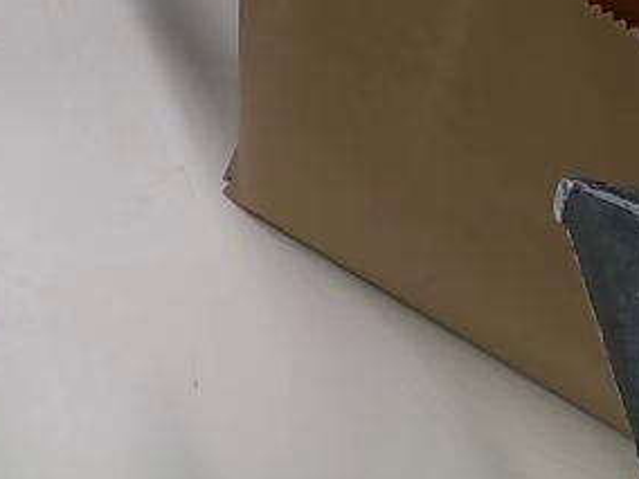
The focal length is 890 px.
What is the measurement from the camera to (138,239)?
0.927 feet

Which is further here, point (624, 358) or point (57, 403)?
point (57, 403)

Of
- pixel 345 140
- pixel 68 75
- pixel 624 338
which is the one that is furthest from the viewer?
pixel 68 75

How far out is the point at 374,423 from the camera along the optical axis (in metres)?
0.26

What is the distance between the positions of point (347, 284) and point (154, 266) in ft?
0.20

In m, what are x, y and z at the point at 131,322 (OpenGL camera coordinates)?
(-0.057, -0.025, -0.269)

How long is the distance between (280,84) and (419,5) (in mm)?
56

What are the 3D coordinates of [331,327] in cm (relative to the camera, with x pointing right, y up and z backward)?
(0.3, -2.6, -27.6)

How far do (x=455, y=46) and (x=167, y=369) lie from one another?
132 millimetres

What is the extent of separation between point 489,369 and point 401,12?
0.417 ft

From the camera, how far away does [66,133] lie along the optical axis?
30.0cm

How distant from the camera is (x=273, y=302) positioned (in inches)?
10.94

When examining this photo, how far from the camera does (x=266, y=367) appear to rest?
0.876 ft

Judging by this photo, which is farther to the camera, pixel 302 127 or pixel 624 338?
pixel 302 127

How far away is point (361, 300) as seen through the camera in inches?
11.10

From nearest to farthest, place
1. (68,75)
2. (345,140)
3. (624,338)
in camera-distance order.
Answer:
(624,338) < (345,140) < (68,75)

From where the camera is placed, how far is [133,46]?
0.32m

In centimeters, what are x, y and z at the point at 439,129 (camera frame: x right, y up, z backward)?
(2.6, 2.5, -20.4)

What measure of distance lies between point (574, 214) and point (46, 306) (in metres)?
0.20

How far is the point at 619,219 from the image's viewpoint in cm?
9.8

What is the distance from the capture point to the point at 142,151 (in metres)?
0.30

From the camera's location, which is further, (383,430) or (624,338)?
(383,430)

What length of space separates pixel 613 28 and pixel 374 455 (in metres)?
0.14
